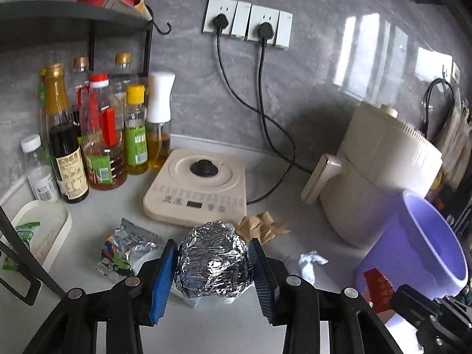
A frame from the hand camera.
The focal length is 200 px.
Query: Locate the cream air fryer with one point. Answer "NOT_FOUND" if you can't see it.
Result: (381,174)
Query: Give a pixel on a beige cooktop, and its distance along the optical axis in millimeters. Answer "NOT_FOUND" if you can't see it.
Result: (197,193), 347 millimeters
